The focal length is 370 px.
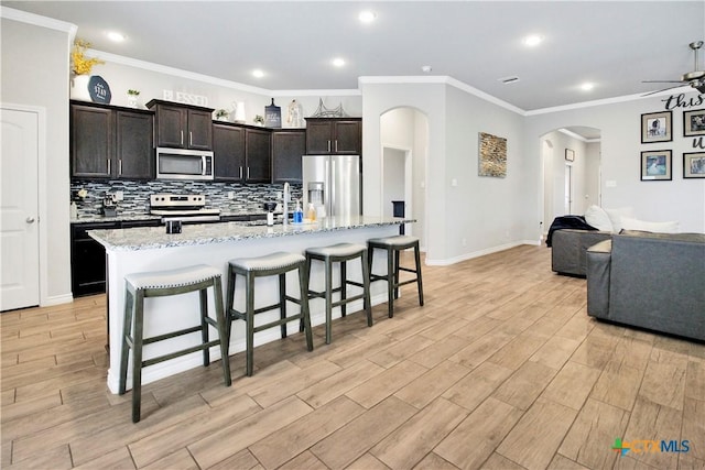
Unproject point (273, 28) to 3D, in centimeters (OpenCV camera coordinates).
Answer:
(-84, -222, 393)

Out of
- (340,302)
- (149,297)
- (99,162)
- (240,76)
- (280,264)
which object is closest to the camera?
(149,297)

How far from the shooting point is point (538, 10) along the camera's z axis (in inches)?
140

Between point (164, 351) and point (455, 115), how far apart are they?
5.22 meters

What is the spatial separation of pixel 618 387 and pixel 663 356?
2.51ft

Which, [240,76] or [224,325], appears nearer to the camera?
[224,325]

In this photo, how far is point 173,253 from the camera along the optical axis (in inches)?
90.7

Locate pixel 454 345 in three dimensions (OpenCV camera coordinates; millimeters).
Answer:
(762, 824, 2746)

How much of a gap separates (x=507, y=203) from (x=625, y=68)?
288 centimetres

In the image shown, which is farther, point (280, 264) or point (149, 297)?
point (280, 264)

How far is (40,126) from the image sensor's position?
3.70 m

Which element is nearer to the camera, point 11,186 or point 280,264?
point 280,264

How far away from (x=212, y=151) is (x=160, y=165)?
2.39 feet

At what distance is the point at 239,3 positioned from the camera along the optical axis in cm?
343

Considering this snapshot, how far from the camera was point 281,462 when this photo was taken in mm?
1532

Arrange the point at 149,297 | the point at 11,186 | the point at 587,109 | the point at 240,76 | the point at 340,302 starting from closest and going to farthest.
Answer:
the point at 149,297
the point at 340,302
the point at 11,186
the point at 240,76
the point at 587,109

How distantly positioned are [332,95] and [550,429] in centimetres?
572

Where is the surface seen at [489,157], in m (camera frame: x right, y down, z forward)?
(2.50, -1.41, 6.70)

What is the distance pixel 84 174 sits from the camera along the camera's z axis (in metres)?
4.18

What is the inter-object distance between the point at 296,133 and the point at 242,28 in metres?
2.08

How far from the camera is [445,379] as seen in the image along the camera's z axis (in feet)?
7.32

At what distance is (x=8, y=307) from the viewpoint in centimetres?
360

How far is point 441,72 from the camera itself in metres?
5.29
